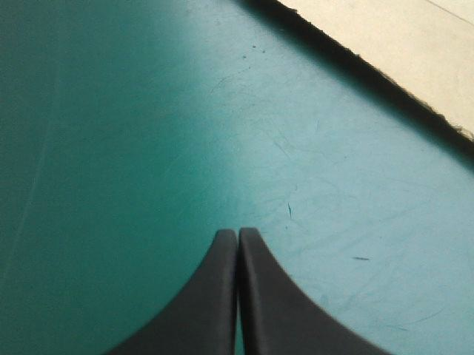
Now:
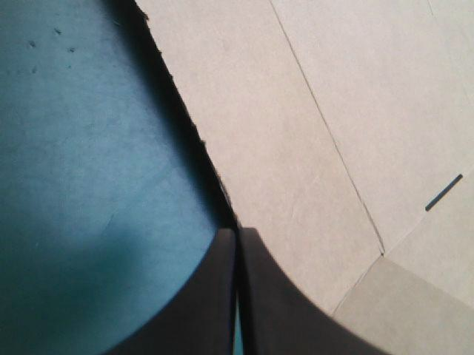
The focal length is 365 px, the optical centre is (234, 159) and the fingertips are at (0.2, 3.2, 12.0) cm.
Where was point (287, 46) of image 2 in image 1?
out of view
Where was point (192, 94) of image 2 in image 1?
[339, 34]
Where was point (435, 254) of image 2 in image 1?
out of view
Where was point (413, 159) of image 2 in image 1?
out of view
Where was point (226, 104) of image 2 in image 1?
[366, 33]
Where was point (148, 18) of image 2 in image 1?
[296, 10]
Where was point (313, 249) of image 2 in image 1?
out of view
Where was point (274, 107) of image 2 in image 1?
[407, 23]
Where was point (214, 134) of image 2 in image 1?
[364, 49]
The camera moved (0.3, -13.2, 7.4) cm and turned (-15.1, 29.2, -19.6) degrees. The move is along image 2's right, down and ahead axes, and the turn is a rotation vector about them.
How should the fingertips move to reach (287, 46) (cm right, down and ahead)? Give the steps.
Same point in image 1: out of view, so can't triangulate
Depth by eye ≈ 25.3 cm
Right of the camera = (x - centre x) · depth / focal length = (287 - 234) · 25.3 / 365 = 3.7 cm
Down from the camera = (y - centre y) · depth / focal length = (46 - 159) · 25.3 / 365 = -7.8 cm
Offset = (right, down, depth) - fingertips = (3.7, -7.8, 25.3) - (0.2, 3.2, 12.0) = (3.5, -11.0, 13.3) cm
Is that point where the fingertips would close? no
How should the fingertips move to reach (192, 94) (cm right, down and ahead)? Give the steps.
Same point in image 1: (339, 34)
Lens distortion: small
With the camera's turn undone = (339, 34) rotated by (15.1, -29.2, 19.6) degrees = (209, -63)
Shift in y = -63 - 94 = -157 px
Pixels from centre = -63 - 159 = -222 px
Depth = (focal length · move down - pixels from centre · move ahead) / shift = (365 · (-13.2) - (-222) · 7.4) / (-157) = (-4818 - (-1642.8)) / (-157) = -3175.2 / (-157) = 20.2 cm
Right of the camera = (x - centre x) · depth / focal length = (192 - 234) · 20.2 / 365 = -2.3 cm
Down from the camera = (y - centre y) · depth / focal length = (94 - 159) · 20.2 / 365 = -3.6 cm
Offset = (right, down, depth) - fingertips = (-2.3, -3.6, 20.2) - (0.2, 3.2, 12.0) = (-2.5, -6.8, 8.2) cm
Is that point where the fingertips would close? no
